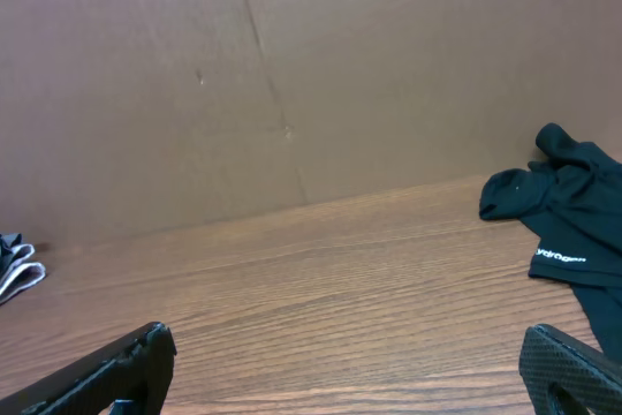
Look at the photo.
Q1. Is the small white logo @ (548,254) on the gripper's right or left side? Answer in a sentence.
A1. The small white logo @ (548,254) lies to the gripper's right.

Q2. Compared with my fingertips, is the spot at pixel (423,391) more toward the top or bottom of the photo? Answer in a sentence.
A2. The spot at pixel (423,391) is closer to the bottom edge than the fingertips.

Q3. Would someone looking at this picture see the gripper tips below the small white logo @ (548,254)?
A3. Yes.

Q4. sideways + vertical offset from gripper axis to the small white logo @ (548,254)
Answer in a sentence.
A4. Aligning the claw with the small white logo @ (548,254) in the end effector's frame takes 20.5 centimeters to the right and 13.2 centimeters down.

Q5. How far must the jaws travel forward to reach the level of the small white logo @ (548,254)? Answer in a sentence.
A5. In the gripper's forward direction, the gap from the tips to the small white logo @ (548,254) measures 25.6 centimeters.

